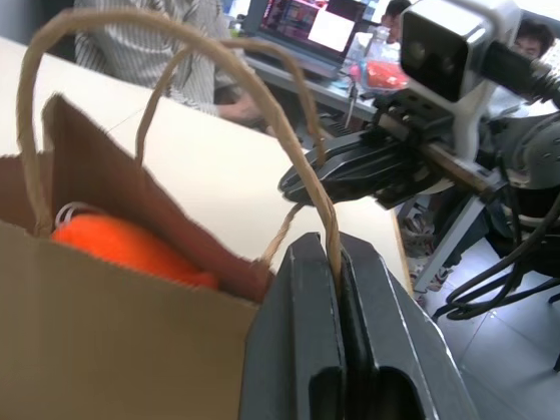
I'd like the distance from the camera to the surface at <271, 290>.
7.4 cm.
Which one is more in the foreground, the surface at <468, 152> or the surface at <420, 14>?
The surface at <420, 14>.
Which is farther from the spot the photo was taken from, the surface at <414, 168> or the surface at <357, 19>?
The surface at <357, 19>.
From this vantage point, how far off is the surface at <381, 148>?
21.7 cm.
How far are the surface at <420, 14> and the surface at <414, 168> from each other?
8.0 cm.
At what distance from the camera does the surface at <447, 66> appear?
19.5 cm.
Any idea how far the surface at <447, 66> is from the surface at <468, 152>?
5.3 cm.
